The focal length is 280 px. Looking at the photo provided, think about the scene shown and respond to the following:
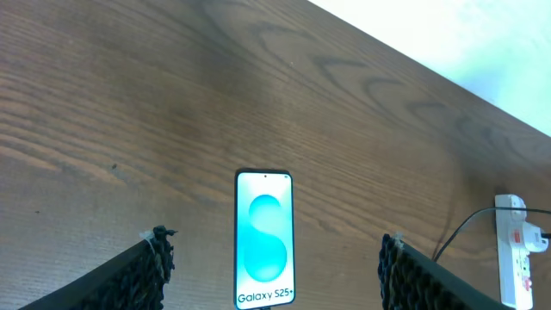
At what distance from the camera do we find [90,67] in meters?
0.298

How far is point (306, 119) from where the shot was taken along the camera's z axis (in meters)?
0.402

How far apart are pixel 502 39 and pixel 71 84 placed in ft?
2.030

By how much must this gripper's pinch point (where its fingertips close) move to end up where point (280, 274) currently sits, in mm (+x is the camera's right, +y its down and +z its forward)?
(4, 109, 240)

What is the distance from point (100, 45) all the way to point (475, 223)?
2.151ft

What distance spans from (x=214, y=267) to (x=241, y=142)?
5.89 inches

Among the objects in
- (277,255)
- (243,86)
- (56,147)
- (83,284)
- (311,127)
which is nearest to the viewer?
(83,284)

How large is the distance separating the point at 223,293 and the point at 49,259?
170mm

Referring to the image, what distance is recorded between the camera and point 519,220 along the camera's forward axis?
508 mm

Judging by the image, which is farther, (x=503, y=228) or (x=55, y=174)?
(x=503, y=228)

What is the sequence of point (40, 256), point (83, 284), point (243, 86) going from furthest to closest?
1. point (243, 86)
2. point (40, 256)
3. point (83, 284)

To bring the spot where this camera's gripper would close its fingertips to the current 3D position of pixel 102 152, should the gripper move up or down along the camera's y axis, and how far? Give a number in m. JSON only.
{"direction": "up", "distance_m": 0.036}

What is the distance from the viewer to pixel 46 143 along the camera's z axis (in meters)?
0.269

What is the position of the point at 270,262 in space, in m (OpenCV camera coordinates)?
(-0.009, 0.127, 0.332)

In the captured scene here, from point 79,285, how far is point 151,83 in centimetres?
29.9

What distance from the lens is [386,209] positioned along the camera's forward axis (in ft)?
1.422

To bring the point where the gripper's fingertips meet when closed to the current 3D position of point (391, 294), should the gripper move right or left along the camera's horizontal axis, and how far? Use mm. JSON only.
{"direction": "right", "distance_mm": 38}

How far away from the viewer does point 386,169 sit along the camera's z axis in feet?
1.476

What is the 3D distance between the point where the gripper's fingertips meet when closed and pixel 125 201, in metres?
0.249

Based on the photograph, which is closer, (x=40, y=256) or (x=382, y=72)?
(x=40, y=256)

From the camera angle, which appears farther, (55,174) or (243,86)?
(243,86)

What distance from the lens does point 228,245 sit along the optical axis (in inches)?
12.73

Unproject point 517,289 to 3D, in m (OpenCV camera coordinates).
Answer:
(0.427, 0.240, 0.493)

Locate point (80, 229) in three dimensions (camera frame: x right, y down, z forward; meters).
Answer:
(-0.191, 0.072, 0.267)

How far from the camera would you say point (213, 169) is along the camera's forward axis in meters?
0.333

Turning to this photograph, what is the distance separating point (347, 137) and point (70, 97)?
0.351 metres

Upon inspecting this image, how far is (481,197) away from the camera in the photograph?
54.3cm
